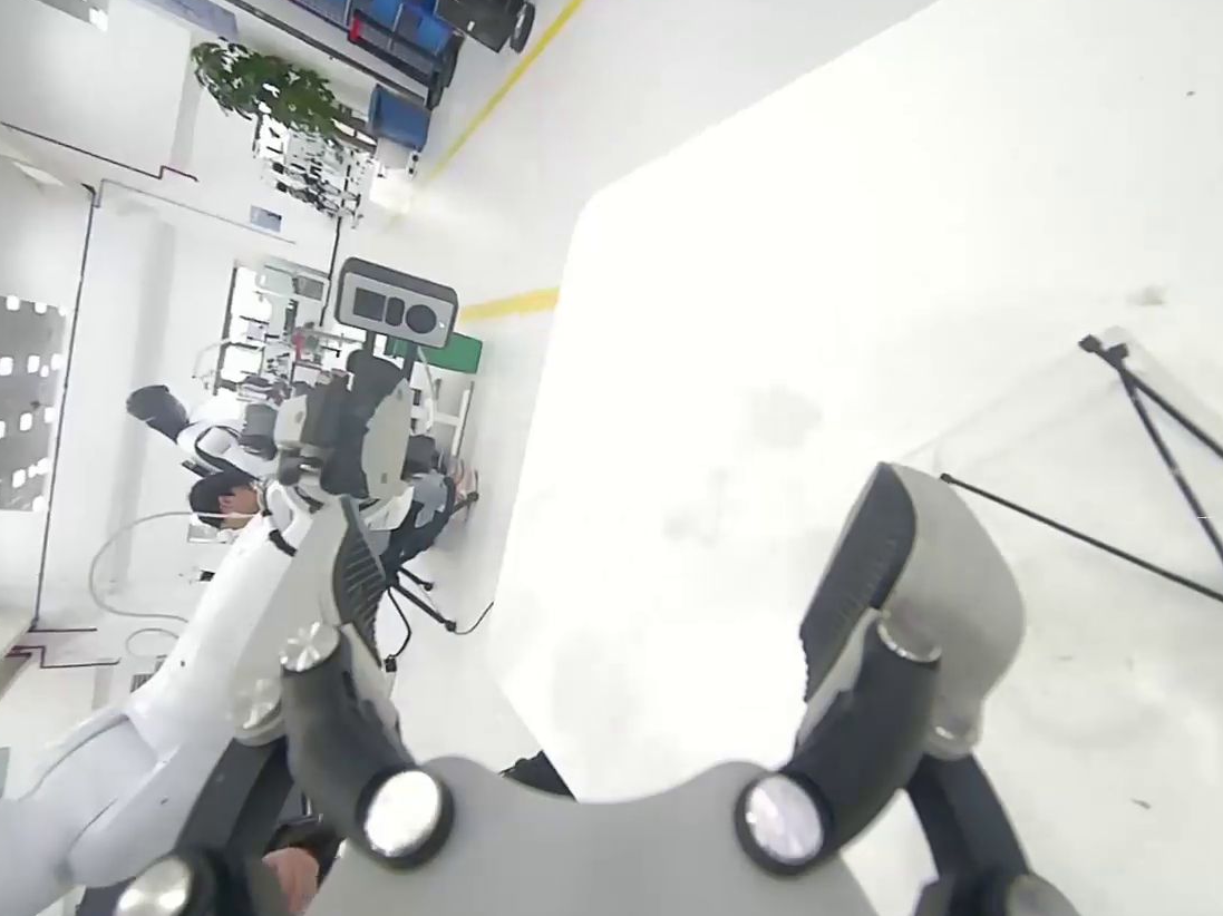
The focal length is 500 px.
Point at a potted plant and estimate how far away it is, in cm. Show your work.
Position in the image: (250, 83)
Endpoints: (257, 118), (276, 57)
Apparent size = sqrt((276 - 257)**2 + (118 - 57)**2) = 64 px
True size ~ 55.1 cm
Distance = focal length * true size / apparent size = 500 * 55.1 / 64 = 430.5 cm
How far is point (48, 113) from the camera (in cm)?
478.8
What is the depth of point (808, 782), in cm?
6.2
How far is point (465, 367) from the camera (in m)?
2.879
